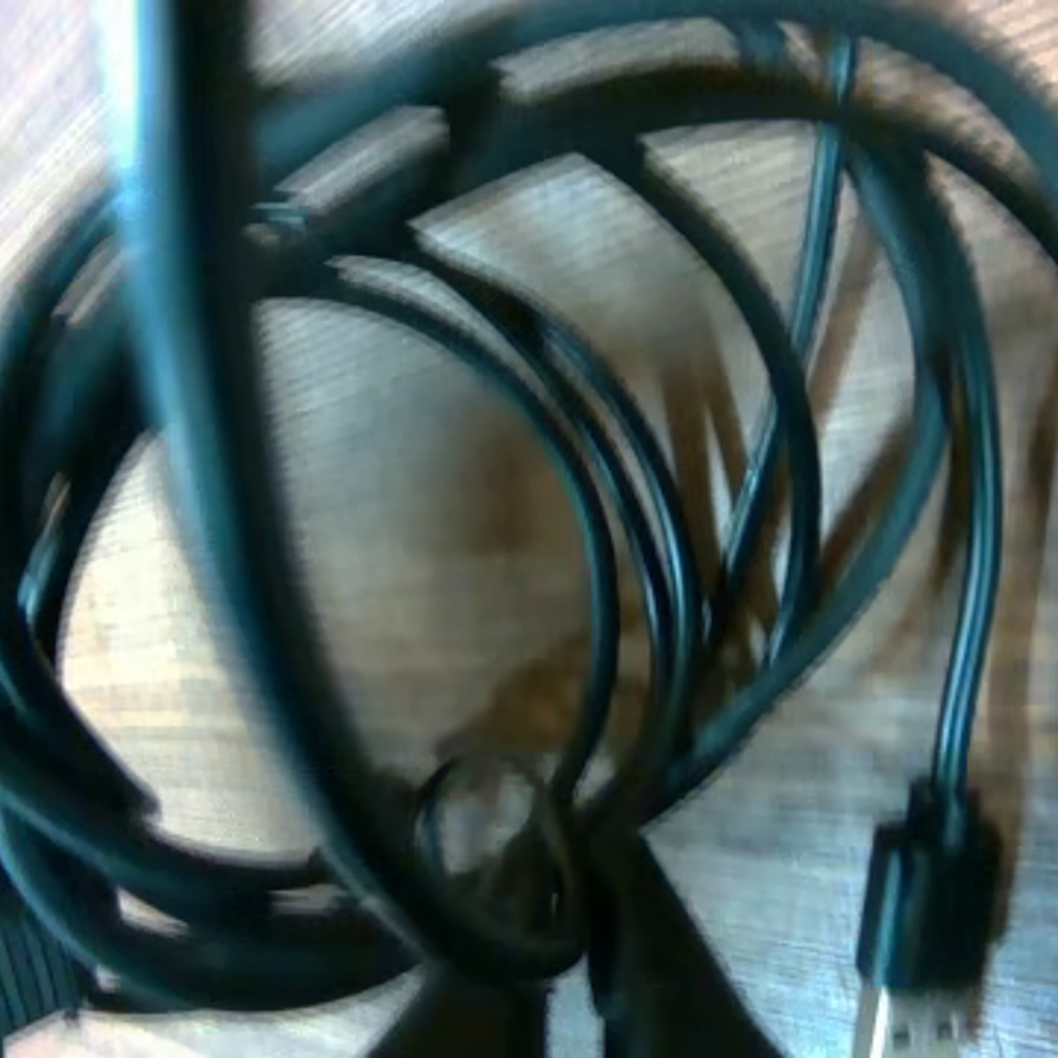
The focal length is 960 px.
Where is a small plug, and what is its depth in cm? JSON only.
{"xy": [933, 883], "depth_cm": 10.0}
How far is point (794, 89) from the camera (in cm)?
10.1
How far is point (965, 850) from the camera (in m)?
0.100
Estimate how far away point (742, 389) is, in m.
0.121
